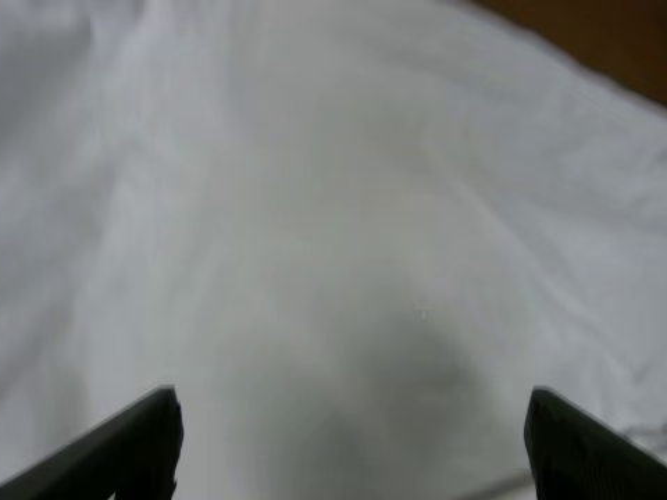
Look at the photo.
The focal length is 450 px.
How far is the white cloth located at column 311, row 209 from my fingertips?
1. 64.4 cm
2. 8.3 cm
3. 32.6 cm
4. 16.5 cm
4. 16.5 cm
